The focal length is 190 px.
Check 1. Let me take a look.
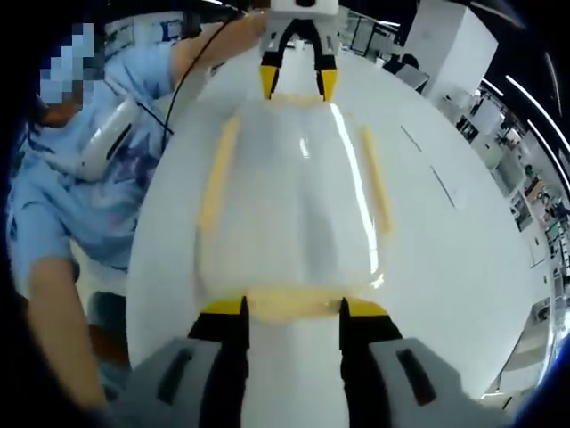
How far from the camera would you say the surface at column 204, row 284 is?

17.0 cm

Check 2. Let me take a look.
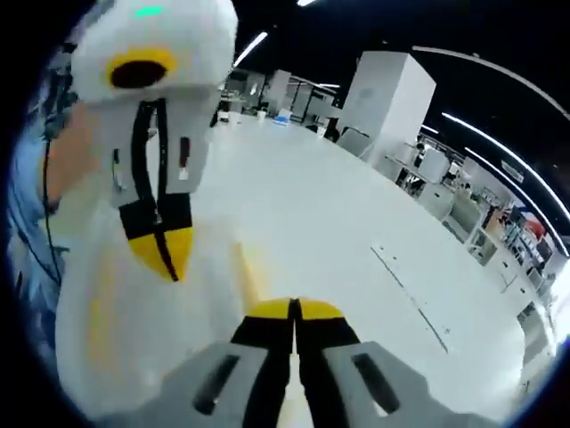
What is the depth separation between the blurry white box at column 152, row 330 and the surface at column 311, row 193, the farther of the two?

37.2 cm

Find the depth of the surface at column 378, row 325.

21.7 cm

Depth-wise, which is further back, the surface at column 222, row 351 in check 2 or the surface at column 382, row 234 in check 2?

the surface at column 382, row 234 in check 2

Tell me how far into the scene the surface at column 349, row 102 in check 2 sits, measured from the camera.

296.2 cm

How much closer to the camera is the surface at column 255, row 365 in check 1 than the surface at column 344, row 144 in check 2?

158.8 cm

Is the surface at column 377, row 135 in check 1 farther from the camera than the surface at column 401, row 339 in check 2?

yep

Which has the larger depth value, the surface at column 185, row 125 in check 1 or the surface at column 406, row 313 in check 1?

the surface at column 185, row 125 in check 1

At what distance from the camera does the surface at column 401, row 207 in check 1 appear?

26.5 cm

